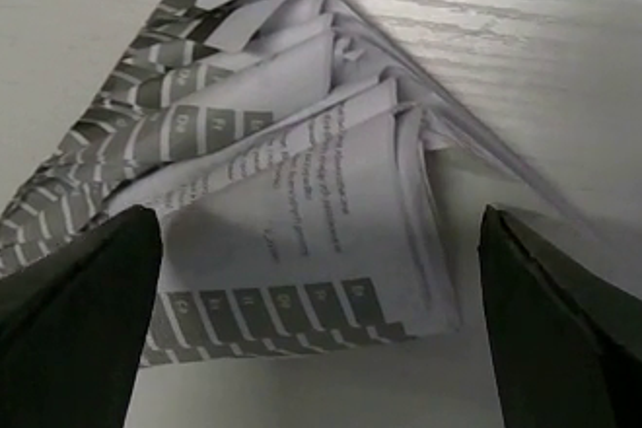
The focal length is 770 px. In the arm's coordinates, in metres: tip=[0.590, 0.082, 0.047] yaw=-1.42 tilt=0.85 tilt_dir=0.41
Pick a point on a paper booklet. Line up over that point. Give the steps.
Paper booklet: pixel (261, 117)
Going straight down, the gripper lands at: (318, 228)
Gap right in the image ~ -0.014 m
Gap up in the image ~ 0.021 m
Image right, in the arm's axes = (cos(yaw), sin(yaw)) = (cos(-1.42), sin(-1.42)) = (0.150, -0.989)
Image up, in the arm's axes = (-sin(yaw), cos(yaw)) = (0.989, 0.150)
Move = gap right * image right + gap up * image up = -0.014 * (0.150, -0.989) + 0.021 * (0.989, 0.150) = (0.019, 0.017) m
Goal = tip + move = (0.590, 0.082) + (0.019, 0.017) = (0.609, 0.099) m
Distance to move = sqrt(0.019**2 + 0.017**2) = 0.025 m
Lined up before the move (within 0.02 m)? 0.025 >= 0.02, so no
